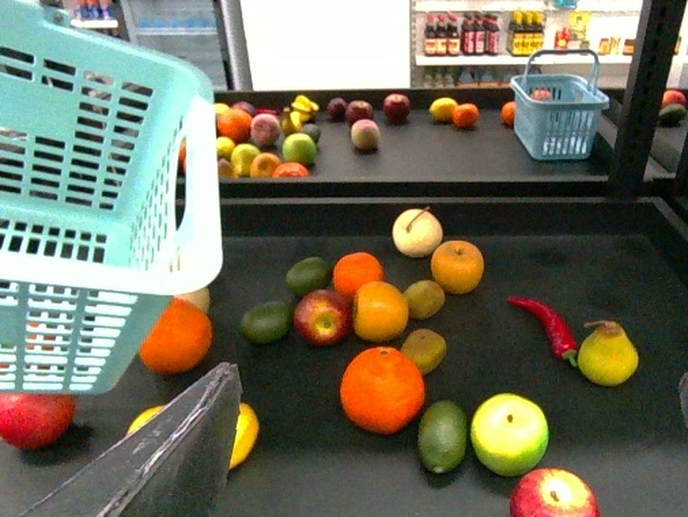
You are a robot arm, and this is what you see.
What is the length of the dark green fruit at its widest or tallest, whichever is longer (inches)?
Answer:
3.1
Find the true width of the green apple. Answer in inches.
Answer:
3.2
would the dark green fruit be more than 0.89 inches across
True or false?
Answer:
True
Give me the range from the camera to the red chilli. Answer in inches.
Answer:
29.6
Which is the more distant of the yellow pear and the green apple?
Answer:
yellow pear
